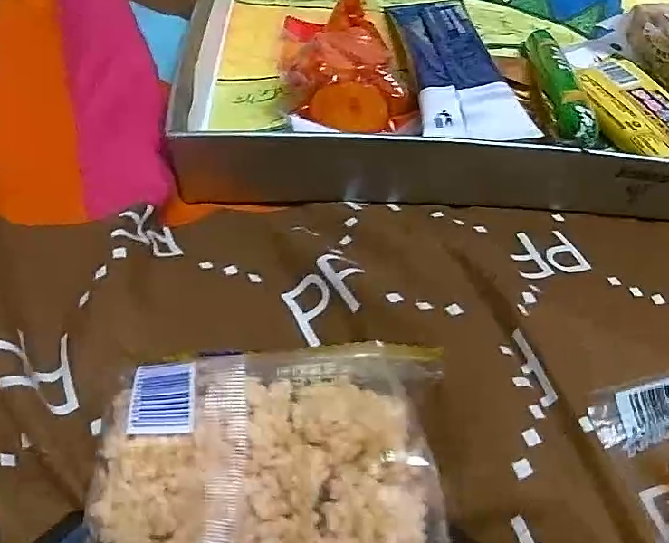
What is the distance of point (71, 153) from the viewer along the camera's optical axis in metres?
0.244

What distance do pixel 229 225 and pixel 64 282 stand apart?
0.068m

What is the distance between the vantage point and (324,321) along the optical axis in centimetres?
19.6

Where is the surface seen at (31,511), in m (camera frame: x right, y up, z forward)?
(-0.068, -0.053, 0.133)

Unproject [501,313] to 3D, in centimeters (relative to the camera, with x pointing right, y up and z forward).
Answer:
(5.0, -1.2, 19.5)

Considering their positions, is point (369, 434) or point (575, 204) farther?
point (575, 204)

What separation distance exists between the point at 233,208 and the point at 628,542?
17.9 cm

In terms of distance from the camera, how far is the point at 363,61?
0.281 metres

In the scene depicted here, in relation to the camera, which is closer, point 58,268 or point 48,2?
point 58,268

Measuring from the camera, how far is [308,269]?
8.43 inches

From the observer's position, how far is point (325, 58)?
276 millimetres

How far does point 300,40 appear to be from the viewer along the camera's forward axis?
332 mm

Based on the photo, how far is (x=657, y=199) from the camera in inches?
9.92

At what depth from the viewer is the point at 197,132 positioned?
0.236 meters

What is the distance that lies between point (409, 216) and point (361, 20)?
11.7cm

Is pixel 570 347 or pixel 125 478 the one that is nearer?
pixel 125 478

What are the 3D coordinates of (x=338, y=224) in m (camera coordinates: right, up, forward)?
(0.001, 0.017, 0.239)

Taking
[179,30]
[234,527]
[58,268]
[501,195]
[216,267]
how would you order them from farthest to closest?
[179,30] > [501,195] > [216,267] > [58,268] > [234,527]

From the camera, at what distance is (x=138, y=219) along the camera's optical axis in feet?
0.719

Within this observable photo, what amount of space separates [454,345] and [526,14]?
11.20 inches

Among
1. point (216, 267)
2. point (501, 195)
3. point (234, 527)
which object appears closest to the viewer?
point (234, 527)

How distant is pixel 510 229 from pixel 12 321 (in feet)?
0.579

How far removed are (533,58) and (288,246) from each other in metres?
0.169
